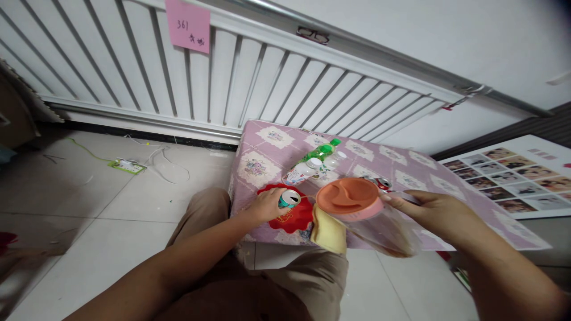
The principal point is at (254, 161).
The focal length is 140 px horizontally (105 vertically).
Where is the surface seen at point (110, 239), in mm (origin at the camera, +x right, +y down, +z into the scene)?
(-722, 521, 701)

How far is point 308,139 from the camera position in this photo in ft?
2.784

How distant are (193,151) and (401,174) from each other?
4.681 feet

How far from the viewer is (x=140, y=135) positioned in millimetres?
1084

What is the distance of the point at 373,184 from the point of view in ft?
0.864

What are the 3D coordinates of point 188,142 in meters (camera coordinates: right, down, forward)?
(-0.547, -0.204, 1.160)

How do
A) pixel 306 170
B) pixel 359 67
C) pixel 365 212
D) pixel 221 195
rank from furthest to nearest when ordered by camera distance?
pixel 359 67 > pixel 221 195 > pixel 306 170 > pixel 365 212

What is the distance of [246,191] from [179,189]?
25.22 inches

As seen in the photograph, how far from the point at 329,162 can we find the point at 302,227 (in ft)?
1.004

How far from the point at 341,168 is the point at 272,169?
0.395 m

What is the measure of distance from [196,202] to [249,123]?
0.601m

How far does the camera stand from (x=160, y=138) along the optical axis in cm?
109.4

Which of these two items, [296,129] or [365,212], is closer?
[365,212]

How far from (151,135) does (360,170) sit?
1442 mm

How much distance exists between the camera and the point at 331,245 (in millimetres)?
377

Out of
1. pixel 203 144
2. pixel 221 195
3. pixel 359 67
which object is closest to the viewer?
pixel 221 195

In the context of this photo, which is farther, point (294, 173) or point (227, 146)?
point (227, 146)

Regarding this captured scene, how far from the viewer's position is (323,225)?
0.409m

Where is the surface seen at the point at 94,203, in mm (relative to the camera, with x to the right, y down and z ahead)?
(-849, 297, 741)

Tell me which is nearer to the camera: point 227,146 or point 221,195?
point 221,195

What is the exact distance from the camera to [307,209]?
0.455 meters

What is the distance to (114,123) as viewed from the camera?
0.938 metres

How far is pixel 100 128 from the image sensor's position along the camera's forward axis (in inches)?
39.89
